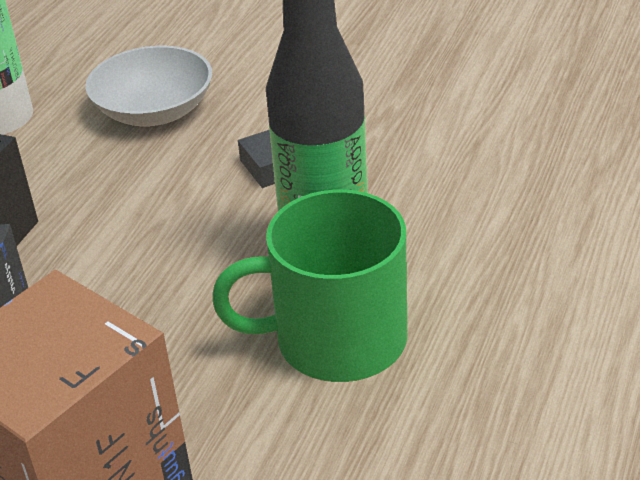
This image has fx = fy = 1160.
Input: What's the grasp width for the mug @ (x=330, y=308), in cm?
Output: 11.4 cm
Input: Do you think the mug @ (x=330, y=308) or the bowl @ (x=149, y=84) is closer to the camera?
Output: the mug
